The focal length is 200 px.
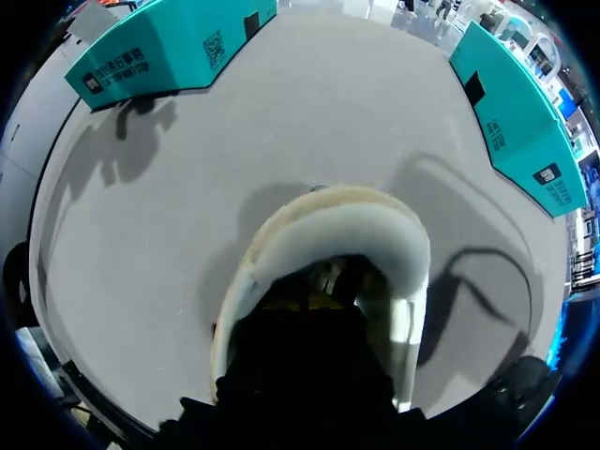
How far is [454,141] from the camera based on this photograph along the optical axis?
0.608 feet

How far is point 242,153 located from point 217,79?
135 millimetres

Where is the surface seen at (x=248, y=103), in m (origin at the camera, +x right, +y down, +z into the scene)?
(-0.059, -0.120, 0.182)

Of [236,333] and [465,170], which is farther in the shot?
[465,170]

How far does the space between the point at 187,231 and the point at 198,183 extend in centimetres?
4.4

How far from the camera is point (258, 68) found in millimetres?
199

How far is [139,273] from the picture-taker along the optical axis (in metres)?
0.136

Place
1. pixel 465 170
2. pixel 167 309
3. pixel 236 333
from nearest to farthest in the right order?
1. pixel 236 333
2. pixel 167 309
3. pixel 465 170

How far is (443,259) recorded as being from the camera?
5.90 inches

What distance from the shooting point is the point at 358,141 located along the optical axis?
0.573ft

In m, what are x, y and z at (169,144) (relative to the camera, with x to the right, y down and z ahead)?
(-0.146, -0.077, 0.169)

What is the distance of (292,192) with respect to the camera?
0.524 feet

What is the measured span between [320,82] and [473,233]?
24.4cm

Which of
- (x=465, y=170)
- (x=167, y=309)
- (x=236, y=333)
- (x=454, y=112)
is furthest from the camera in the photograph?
(x=454, y=112)

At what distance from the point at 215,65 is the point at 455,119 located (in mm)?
329

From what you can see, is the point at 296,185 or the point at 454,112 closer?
the point at 296,185

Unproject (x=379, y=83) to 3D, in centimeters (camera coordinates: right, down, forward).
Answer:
(9.5, -16.9, 20.0)

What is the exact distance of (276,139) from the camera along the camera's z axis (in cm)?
17.2

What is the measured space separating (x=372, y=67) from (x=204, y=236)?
292 millimetres

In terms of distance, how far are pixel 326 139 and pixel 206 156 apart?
0.114 m

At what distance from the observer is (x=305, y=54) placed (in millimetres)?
210

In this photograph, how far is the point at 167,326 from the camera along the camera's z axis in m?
0.126

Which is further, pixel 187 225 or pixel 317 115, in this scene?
pixel 317 115
